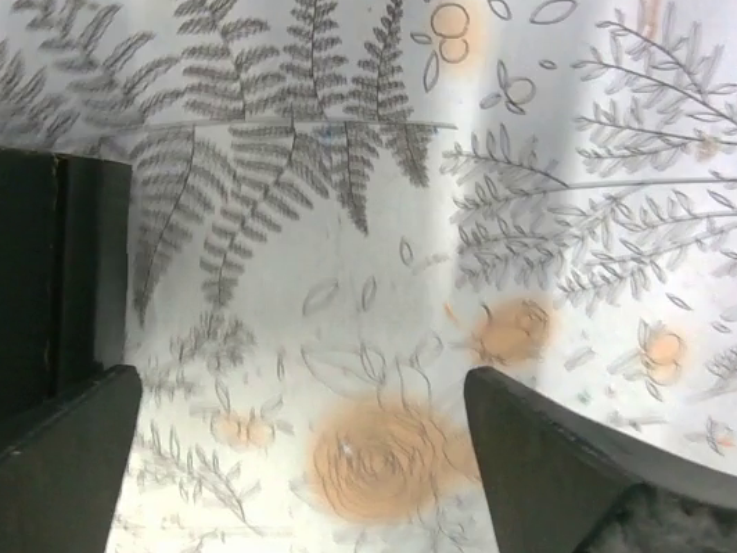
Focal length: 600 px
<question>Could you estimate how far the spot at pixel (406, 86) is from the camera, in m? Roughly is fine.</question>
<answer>0.15 m</answer>
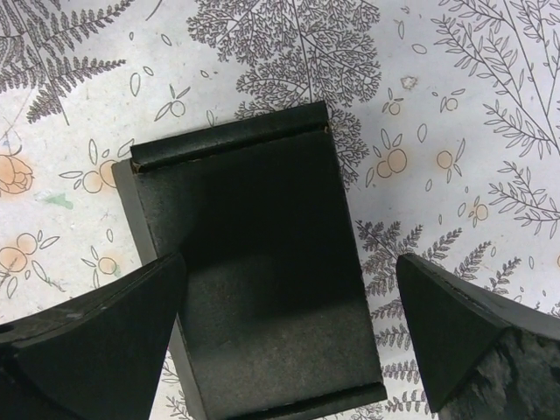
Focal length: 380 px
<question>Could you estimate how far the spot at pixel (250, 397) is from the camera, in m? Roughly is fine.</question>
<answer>0.16 m</answer>
